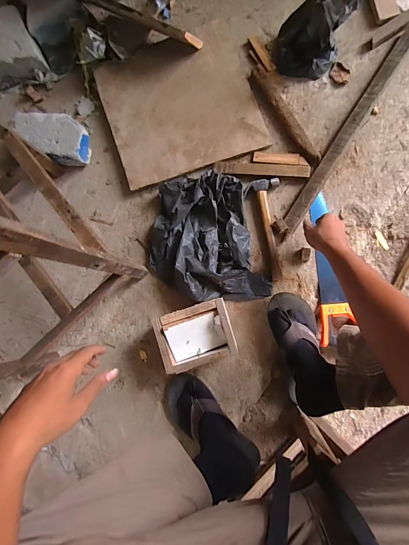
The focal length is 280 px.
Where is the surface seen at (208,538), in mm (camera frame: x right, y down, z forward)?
(4, 324, 341)

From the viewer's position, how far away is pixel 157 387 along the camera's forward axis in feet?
2.293

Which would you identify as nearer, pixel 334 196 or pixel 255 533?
pixel 255 533

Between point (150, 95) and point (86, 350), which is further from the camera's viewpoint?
point (150, 95)

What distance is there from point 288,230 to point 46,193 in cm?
53.5

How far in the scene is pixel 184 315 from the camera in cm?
60.2

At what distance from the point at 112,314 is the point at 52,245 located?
0.398 meters

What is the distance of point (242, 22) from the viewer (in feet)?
2.454

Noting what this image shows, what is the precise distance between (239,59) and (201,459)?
3.124 ft

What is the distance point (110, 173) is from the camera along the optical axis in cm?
76.1

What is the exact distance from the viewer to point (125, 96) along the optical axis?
2.445 ft

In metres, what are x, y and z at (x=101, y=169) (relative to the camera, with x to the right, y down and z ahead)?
(-0.281, -0.280, 0.765)

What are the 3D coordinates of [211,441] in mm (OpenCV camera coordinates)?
(14, 350, 581)

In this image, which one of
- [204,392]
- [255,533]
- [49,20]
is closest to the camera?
[255,533]

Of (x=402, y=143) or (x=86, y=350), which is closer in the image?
(x=86, y=350)

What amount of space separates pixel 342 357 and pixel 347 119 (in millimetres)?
568

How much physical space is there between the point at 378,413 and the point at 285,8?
105.8 centimetres

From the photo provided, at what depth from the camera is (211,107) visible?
2.380ft

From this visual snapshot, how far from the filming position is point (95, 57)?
71.6 centimetres

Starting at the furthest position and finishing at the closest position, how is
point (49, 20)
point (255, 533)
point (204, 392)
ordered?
point (49, 20)
point (204, 392)
point (255, 533)

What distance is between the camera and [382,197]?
678 mm

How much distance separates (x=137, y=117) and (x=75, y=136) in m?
0.164

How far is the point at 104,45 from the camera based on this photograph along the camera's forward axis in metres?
0.707
